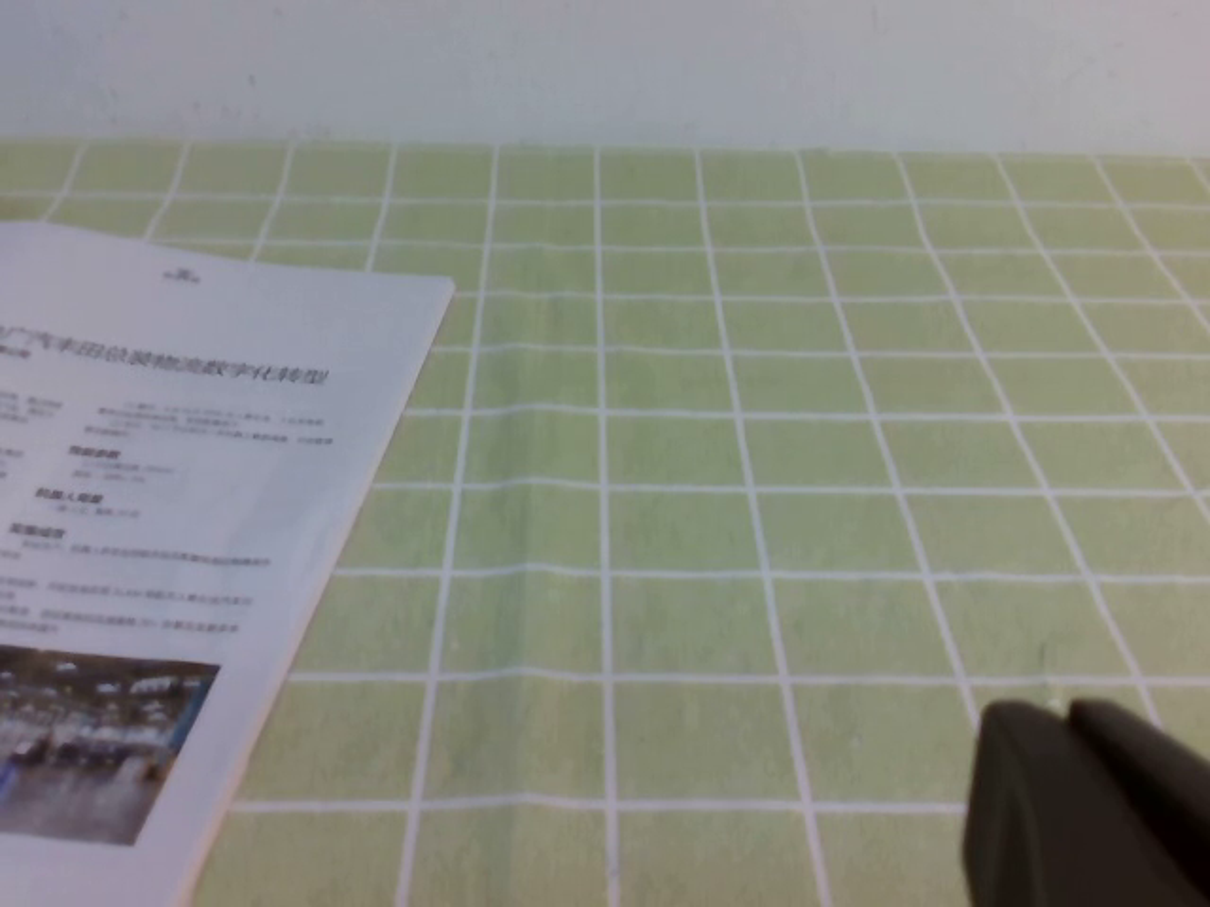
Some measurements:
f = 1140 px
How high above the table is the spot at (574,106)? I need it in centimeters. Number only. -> 2.1
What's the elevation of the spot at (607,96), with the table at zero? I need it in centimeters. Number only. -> 2.7
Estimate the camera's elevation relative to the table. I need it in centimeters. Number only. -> 24.5
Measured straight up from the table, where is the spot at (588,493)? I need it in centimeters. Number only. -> 0.0
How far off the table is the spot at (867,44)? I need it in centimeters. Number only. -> 5.5
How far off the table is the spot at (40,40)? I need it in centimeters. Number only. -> 4.5
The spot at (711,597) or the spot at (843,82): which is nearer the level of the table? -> spot at (711,597)
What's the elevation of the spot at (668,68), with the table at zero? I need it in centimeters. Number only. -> 4.2
